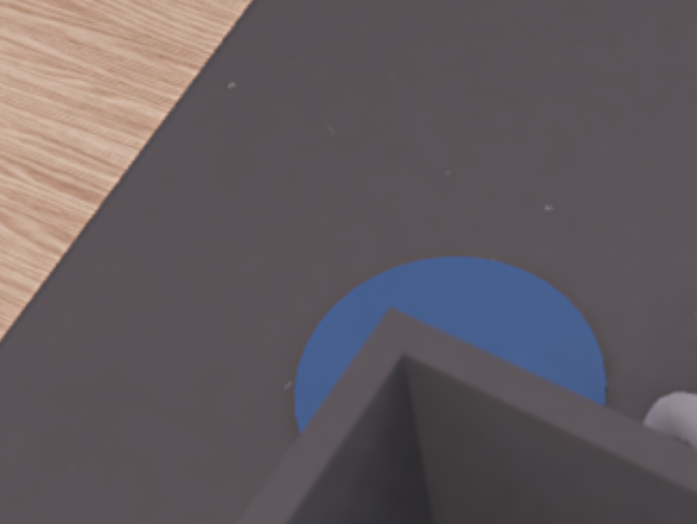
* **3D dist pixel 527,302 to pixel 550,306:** 0.007 metres.
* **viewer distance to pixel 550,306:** 0.478 metres.
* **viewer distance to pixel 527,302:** 0.480 metres.
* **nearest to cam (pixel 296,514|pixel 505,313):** Pixel 296,514.
